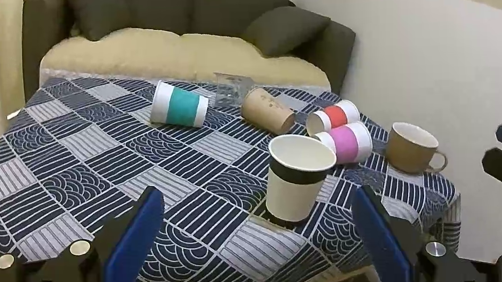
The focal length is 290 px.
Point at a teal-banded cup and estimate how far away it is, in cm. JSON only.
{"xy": [179, 104], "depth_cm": 46.8}
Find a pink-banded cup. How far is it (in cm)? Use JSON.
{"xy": [345, 141], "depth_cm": 44.9}
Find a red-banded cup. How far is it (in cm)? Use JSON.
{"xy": [333, 116], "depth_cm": 53.9}
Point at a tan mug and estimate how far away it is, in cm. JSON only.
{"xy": [413, 148], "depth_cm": 46.3}
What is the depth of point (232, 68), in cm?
106.3
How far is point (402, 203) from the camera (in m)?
0.397
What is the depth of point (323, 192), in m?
0.396
